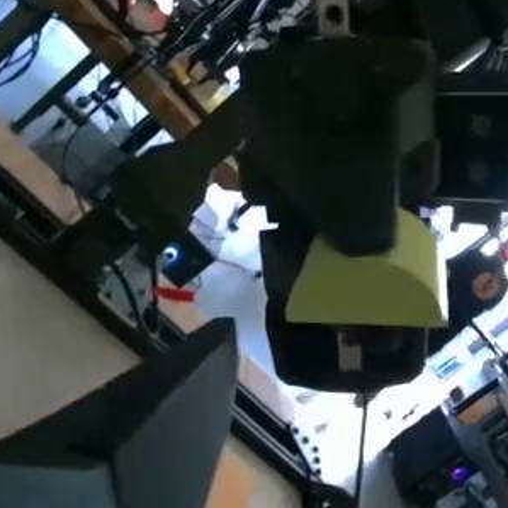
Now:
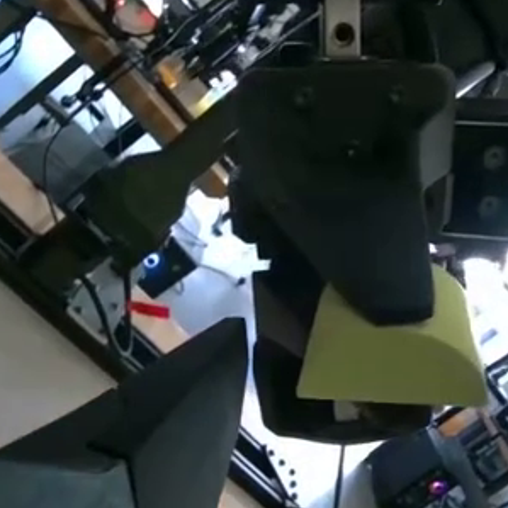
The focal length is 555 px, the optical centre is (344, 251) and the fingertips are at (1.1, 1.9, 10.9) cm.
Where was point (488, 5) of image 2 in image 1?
out of view
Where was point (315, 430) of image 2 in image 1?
[321, 379]
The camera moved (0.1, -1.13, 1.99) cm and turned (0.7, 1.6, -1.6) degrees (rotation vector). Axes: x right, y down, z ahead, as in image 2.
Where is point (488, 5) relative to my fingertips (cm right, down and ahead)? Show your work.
Match in image 1: out of view, so can't triangulate
Estimated depth ≈ 22.3 cm
Right of the camera = (x - centre x) * depth / focal length = (488 - 344) * 22.3 / 555 = 5.8 cm
Down from the camera = (y - centre y) * depth / focal length = (5 - 251) * 22.3 / 555 = -9.9 cm
Offset = (right, down, depth) - fingertips = (5.8, -9.9, 22.3) - (1.1, 1.9, 10.9) = (4.7, -11.8, 11.4) cm
Between the fingers? no
